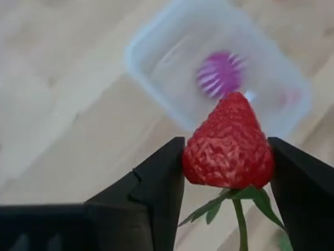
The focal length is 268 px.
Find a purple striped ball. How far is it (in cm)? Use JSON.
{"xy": [220, 74], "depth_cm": 30.0}
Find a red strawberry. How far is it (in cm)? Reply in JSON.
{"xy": [229, 152], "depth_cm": 8.5}
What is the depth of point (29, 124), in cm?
30.0
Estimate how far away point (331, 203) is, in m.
0.06
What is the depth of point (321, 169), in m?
0.07
